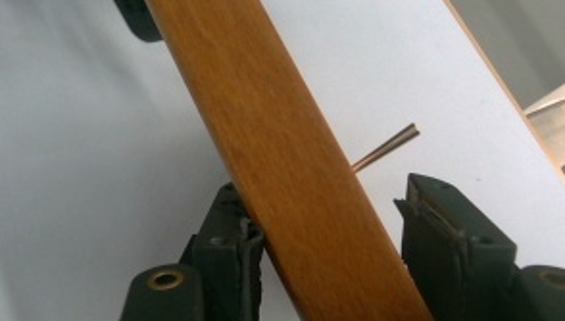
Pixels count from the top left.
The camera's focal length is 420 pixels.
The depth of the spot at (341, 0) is 354 millimetres.
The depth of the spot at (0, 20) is 205 millimetres.
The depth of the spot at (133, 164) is 201 millimetres.
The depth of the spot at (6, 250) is 160 millimetres.
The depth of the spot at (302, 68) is 292 millimetres.
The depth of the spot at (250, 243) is 79 millimetres.
